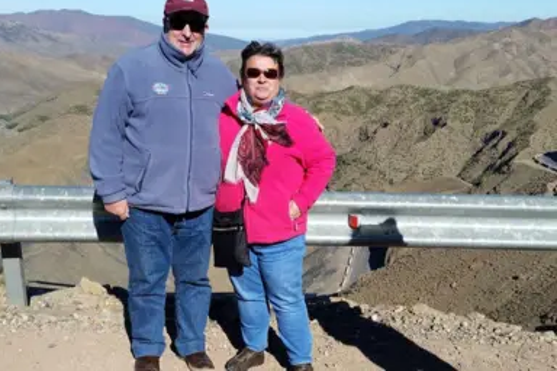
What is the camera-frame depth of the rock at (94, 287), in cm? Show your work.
Opposite edges: (78, 282), (107, 294)
Physical size parallel to the image plane ≈ 20.8 cm
Apparent size = sqrt((107 - 78)^2 + (294 - 282)^2) = 31 px
Focal length ≈ 740 px
Distance from the camera = focal length * physical size / apparent size = 740 * 20.8 / 31 = 496.5 cm
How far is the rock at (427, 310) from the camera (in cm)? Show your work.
Opposite edges: (411, 308), (443, 312)
Physical size parallel to the image plane ≈ 20.5 cm
Apparent size = sqrt((443 - 411)^2 + (312 - 308)^2) = 32 px
Distance from the camera = focal length * physical size / apparent size = 740 * 20.5 / 32 = 474.1 cm
